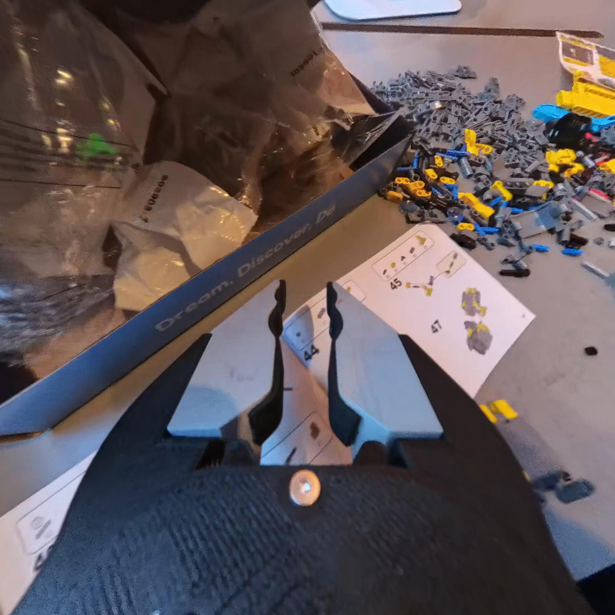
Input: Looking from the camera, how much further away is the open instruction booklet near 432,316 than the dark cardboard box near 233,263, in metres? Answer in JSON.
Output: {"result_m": 0.052}
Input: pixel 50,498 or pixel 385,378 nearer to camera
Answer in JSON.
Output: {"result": "pixel 385,378"}
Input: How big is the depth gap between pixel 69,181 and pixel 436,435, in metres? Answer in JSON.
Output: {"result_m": 0.048}
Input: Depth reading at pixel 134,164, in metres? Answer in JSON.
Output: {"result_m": 0.144}
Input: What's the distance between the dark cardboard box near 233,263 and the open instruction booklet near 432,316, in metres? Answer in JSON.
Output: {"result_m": 0.158}
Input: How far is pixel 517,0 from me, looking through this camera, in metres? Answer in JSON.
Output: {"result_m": 0.443}
